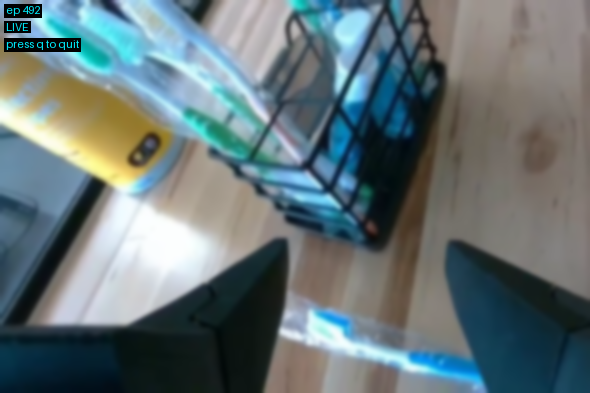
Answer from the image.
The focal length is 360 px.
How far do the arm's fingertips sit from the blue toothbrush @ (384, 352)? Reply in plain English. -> I'd put it at 110 millimetres.
